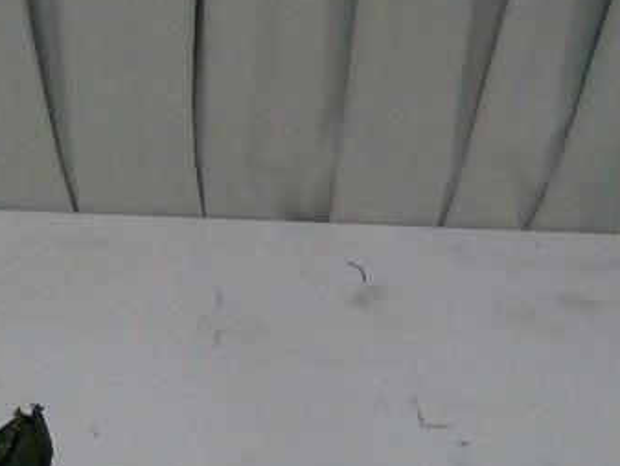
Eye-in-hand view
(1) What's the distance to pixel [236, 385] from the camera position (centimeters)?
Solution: 49.8
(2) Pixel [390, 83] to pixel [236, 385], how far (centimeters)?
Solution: 28.2
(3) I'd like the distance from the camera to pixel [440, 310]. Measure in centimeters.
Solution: 59.5
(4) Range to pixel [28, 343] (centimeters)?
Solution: 52.1
